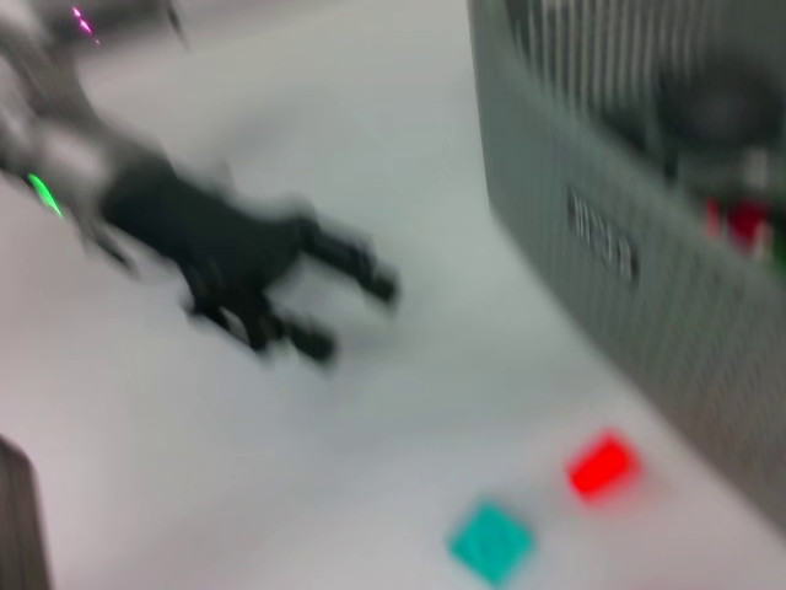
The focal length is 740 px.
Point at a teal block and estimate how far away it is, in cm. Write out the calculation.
Pixel: (493, 542)
Opposite edges: (464, 521), (519, 564)
Size in pixels = sqrt((519 - 464)**2 + (564 - 521)**2) = 70 px
Real size ~ 3.1 cm
Distance from the camera = focal length * real size / size in pixels = 740 * 3.1 / 70 = 32.8 cm
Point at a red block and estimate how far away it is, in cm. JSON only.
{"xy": [602, 465], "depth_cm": 36.4}
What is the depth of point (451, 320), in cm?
43.4
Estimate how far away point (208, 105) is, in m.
0.603
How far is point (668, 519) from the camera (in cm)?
34.7
